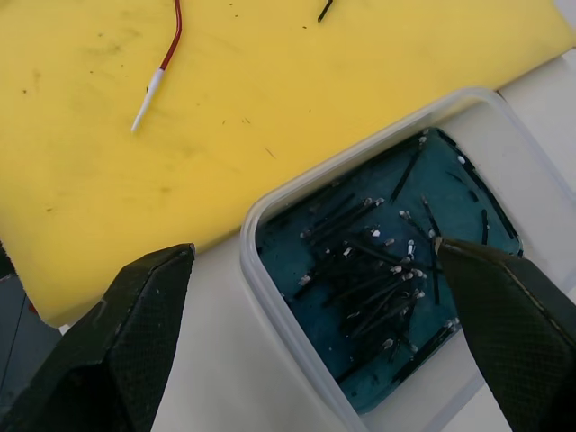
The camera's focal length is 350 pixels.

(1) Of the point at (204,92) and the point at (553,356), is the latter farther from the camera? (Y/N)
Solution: N
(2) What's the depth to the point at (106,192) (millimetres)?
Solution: About 188 millimeters.
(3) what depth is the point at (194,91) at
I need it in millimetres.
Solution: About 217 millimeters from the camera.
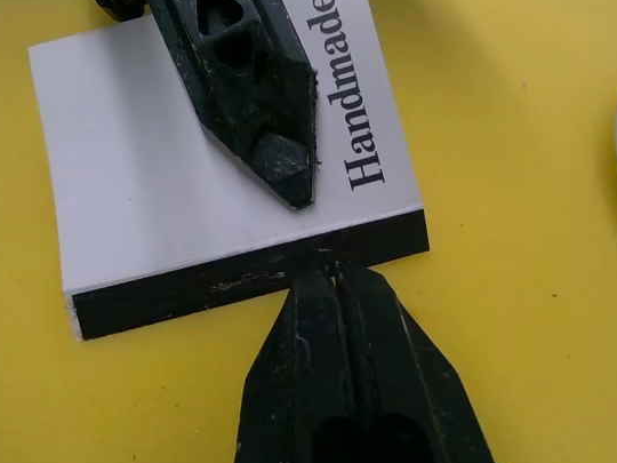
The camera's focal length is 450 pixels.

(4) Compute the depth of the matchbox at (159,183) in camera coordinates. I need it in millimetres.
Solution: It's roughly 101 millimeters from the lens.
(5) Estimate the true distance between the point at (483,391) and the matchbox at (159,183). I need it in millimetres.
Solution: Close to 87 millimeters.
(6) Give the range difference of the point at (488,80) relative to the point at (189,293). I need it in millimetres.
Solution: Approximately 53 millimeters.
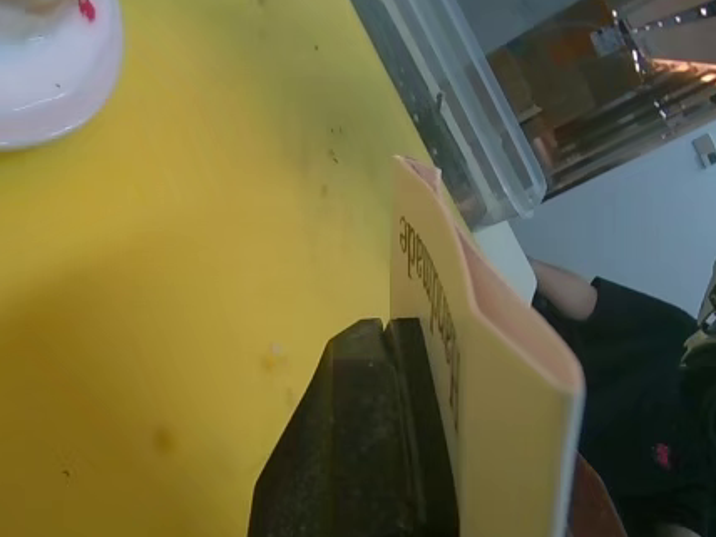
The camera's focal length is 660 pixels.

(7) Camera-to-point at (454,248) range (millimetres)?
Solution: Estimated at 67 millimeters.
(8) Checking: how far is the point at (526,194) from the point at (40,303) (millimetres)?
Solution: 400 millimeters
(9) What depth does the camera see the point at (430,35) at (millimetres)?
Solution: 416 millimeters or so.
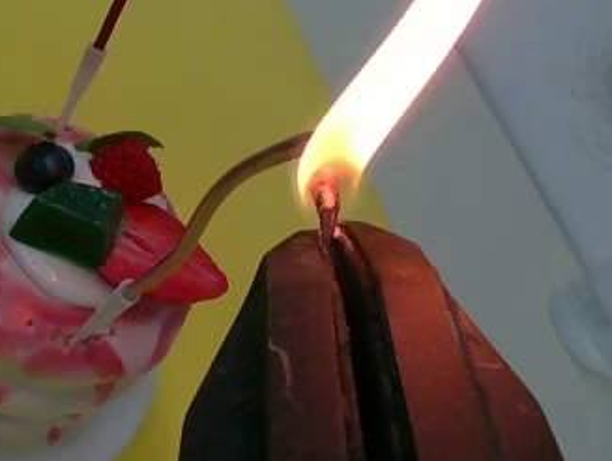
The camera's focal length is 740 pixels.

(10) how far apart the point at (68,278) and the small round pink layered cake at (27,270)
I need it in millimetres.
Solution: Around 10 millimeters, point to point.
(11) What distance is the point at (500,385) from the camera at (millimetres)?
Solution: Roughly 70 millimeters from the viewpoint.
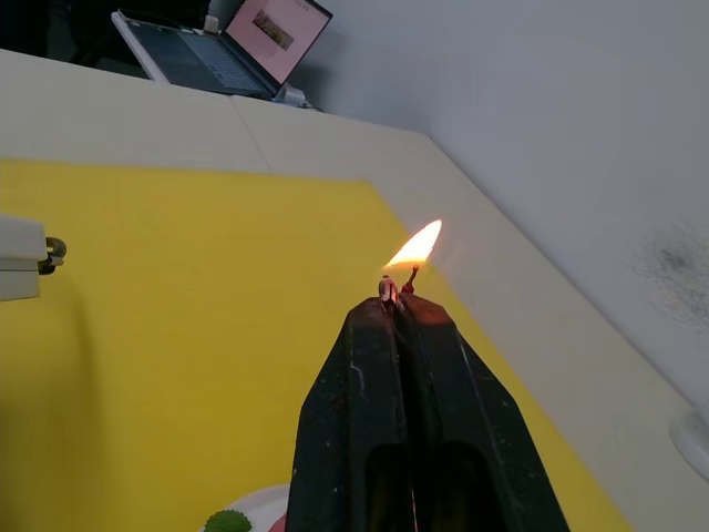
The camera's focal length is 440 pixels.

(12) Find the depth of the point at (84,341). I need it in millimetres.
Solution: The point at (84,341) sits about 229 millimeters away.
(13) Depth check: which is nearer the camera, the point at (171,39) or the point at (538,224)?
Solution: The point at (538,224) is closer to the camera.
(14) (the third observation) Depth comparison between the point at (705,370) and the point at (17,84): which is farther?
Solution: Looks like the point at (705,370).
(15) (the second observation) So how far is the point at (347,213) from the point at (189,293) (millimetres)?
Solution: Straight line: 41 millimeters.
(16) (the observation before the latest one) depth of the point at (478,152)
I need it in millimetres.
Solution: 606 millimeters from the camera.
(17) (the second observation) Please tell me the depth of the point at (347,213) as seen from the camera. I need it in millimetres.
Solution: Somewhere near 105 millimeters.
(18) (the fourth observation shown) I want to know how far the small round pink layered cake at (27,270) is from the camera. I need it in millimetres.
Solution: About 175 millimeters.
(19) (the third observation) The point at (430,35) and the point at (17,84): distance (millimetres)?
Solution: 324 millimeters
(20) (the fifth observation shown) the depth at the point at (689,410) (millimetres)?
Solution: It's roughly 486 millimeters from the lens.
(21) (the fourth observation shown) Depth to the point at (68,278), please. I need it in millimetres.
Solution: 179 millimeters.
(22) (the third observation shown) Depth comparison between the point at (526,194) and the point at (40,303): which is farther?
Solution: That would be the point at (526,194).
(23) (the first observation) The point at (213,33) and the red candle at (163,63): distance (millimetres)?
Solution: It's about 42 millimeters.
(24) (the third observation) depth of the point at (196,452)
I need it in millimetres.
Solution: 143 millimeters.
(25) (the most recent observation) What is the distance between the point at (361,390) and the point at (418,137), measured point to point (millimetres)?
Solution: approx 776 millimeters
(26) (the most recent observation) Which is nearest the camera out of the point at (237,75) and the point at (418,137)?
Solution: The point at (418,137) is closest.
